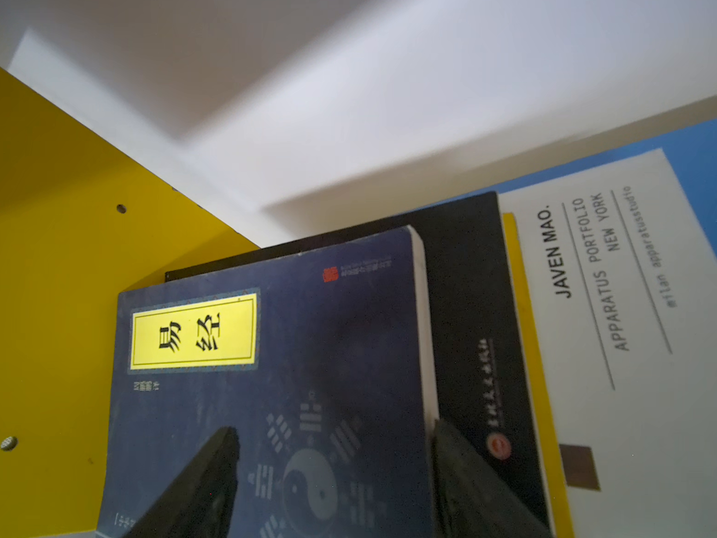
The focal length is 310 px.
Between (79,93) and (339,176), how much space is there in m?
0.196

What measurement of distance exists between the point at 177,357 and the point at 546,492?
15.7 cm

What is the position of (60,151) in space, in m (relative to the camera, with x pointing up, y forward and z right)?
(0.064, 0.164, -0.175)

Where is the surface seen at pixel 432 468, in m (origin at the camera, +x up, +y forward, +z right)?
(-0.054, 0.094, 0.021)

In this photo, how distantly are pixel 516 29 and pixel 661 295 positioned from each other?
133mm

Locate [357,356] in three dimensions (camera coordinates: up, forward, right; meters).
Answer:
(-0.029, 0.111, -0.001)

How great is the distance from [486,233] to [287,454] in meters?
0.106

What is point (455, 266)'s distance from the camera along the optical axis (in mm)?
120

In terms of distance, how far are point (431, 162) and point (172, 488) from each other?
0.238m

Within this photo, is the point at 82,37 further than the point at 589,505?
Yes

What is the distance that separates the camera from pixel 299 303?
0.128 metres

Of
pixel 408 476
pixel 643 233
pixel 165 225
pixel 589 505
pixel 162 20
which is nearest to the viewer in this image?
pixel 408 476

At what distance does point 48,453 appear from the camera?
14.3 centimetres

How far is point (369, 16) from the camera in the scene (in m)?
0.159

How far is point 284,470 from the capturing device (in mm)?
114

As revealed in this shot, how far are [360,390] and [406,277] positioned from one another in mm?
40

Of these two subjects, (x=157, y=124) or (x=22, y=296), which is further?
(x=157, y=124)

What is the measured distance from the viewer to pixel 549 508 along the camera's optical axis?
0.293 ft

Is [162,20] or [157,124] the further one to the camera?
[157,124]

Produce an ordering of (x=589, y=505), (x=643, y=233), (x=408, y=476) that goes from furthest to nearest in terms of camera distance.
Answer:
(x=643, y=233)
(x=589, y=505)
(x=408, y=476)

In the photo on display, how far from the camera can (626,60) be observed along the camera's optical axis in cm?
17.6

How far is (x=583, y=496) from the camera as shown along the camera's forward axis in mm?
117

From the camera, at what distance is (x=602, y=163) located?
16.2 centimetres
